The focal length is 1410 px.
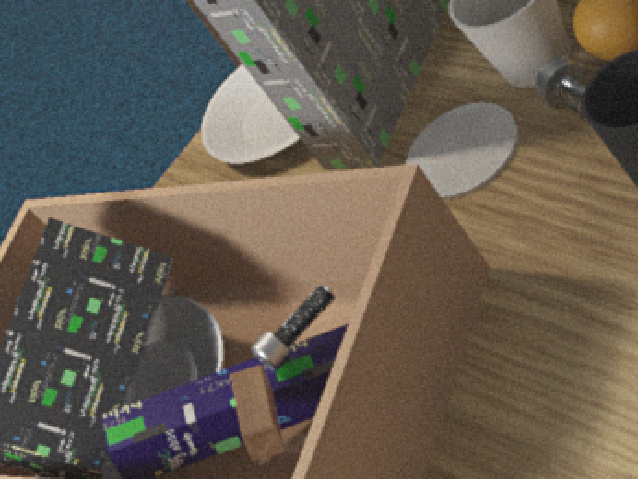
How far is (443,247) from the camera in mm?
971

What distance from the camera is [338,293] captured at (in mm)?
1086

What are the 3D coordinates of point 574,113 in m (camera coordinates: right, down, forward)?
(0.197, -0.097, 1.081)

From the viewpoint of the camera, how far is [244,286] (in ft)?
3.77

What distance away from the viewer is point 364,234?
102.8 centimetres

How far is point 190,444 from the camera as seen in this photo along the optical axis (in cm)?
96.7

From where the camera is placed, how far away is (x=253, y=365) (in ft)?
3.24

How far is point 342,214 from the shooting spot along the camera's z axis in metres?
1.01

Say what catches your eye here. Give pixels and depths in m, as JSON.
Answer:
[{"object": "bolt", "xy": [279, 343], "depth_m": 0.961}, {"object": "block", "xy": [257, 413], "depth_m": 0.909}]

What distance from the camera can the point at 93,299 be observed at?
103.4 cm

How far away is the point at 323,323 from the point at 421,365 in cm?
15.0

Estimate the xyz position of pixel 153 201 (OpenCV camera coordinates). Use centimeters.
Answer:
(-12.7, -2.9, 108.7)
